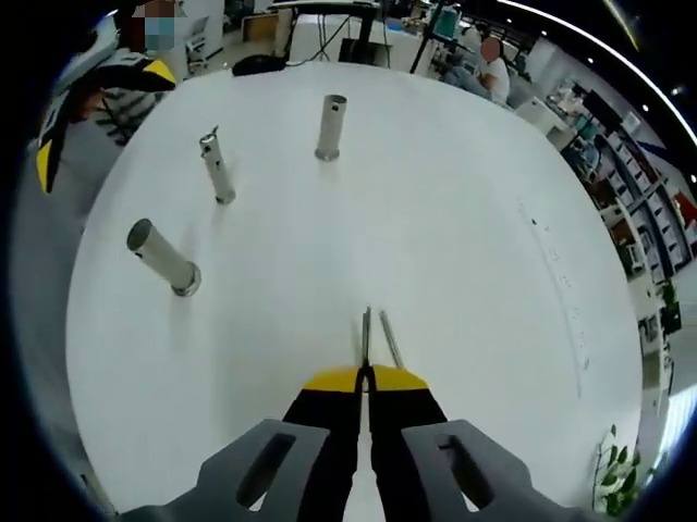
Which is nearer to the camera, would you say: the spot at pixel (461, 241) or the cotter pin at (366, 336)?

The cotter pin at (366, 336).

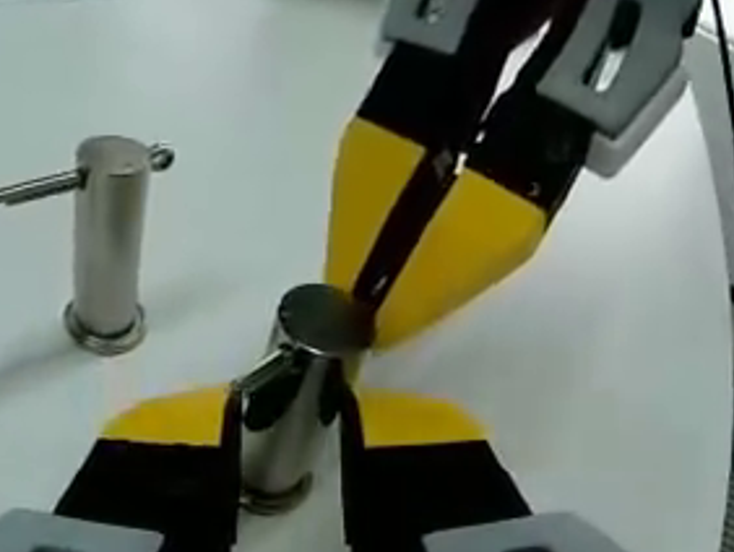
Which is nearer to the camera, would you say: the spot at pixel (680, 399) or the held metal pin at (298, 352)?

The held metal pin at (298, 352).

